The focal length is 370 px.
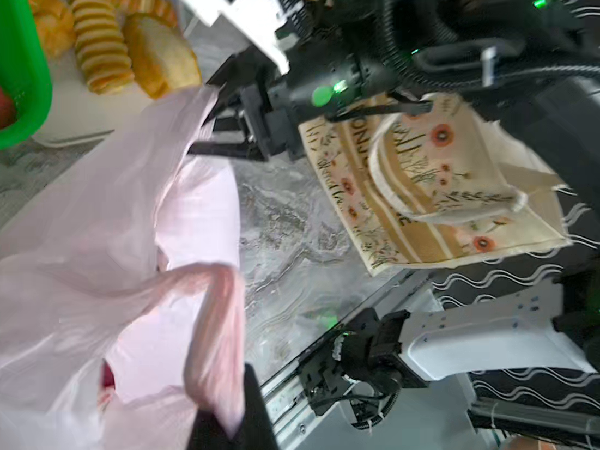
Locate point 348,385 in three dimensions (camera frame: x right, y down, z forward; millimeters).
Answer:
(66, 224, 614)

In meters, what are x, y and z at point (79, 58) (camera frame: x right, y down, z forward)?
(-0.293, -0.206, 0.422)

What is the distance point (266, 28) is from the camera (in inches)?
9.73

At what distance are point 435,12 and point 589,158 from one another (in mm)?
131

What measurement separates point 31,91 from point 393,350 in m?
0.513

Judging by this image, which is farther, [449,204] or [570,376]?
[570,376]

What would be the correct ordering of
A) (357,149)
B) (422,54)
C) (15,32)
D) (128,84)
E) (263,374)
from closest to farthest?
(422,54), (15,32), (128,84), (263,374), (357,149)

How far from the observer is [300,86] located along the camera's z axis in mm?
264

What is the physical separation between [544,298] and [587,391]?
0.448 meters

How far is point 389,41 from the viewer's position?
0.827 ft

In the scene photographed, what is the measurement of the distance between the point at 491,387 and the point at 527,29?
30.51 inches

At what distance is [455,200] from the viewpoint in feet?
1.780

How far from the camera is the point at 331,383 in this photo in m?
0.599

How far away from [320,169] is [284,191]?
0.099 meters

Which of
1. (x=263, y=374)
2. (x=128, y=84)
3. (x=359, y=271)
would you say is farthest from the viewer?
(x=359, y=271)

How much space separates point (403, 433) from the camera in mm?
700

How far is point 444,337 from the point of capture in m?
0.466

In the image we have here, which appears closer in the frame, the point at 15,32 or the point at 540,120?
the point at 540,120

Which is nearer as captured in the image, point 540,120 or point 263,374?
point 540,120

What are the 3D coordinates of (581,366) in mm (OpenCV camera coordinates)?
(228, 106, 370)

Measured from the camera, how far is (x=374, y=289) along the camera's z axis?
73.8cm

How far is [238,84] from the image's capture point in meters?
0.263
